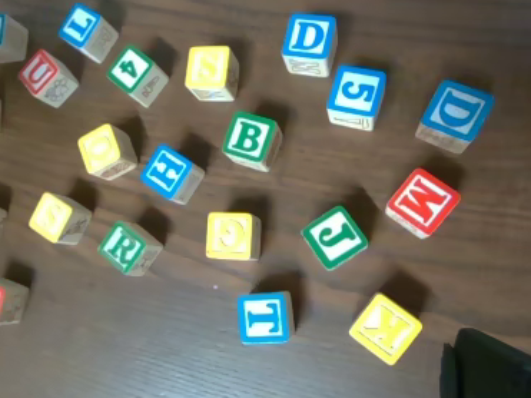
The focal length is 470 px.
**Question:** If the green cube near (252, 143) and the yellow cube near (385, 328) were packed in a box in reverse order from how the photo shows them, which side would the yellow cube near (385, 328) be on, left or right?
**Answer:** Left.

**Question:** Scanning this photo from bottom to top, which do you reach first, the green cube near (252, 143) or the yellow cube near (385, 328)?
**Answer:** The yellow cube.

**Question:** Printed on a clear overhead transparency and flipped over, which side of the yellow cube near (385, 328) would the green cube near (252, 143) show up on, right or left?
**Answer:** Right.

